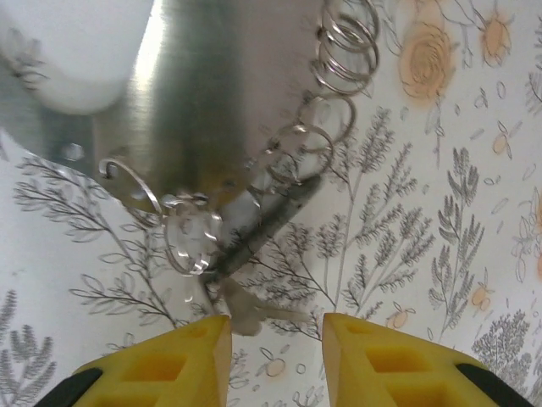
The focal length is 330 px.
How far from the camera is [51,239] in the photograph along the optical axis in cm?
9.3

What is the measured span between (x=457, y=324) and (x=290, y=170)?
15.0 cm

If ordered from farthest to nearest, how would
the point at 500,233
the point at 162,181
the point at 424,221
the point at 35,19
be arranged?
the point at 500,233
the point at 424,221
the point at 162,181
the point at 35,19

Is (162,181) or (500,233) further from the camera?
(500,233)

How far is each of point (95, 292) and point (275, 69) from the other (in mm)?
90

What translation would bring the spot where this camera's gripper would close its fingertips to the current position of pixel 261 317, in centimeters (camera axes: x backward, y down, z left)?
(-3.8, 1.0, 0.6)

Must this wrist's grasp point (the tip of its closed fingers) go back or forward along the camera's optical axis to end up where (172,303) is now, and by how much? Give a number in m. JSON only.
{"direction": "forward", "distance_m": 0.020}

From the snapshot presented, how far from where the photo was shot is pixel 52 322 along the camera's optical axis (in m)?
0.10

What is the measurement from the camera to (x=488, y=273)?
18.8cm

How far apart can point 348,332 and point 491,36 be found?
0.452 feet

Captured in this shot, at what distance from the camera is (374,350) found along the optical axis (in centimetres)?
7.0

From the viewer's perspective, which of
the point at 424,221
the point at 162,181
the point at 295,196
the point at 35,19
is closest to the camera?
the point at 35,19

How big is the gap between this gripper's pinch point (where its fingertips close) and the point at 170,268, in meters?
0.04

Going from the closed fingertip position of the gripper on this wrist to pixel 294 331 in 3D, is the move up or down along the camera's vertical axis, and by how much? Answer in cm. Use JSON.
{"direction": "down", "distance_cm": 1.9}

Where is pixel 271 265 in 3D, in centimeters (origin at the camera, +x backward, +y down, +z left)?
(-12.6, 2.4, 0.1)

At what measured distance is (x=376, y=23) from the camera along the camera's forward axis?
4.47 inches

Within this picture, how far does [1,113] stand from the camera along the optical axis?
80mm

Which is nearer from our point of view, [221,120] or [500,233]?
[221,120]

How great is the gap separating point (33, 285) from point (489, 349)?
25.5cm

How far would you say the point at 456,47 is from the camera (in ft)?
0.43

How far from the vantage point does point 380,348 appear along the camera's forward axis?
0.07m

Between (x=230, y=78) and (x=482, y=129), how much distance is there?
4.75 inches

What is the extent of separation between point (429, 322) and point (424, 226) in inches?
2.41

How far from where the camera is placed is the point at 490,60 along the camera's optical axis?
0.461ft

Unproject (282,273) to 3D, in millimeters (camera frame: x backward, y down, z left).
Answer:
(-129, 27, -3)

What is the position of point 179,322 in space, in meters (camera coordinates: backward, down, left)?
(-0.117, 0.042, 0.034)

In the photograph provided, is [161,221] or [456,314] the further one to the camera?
[456,314]
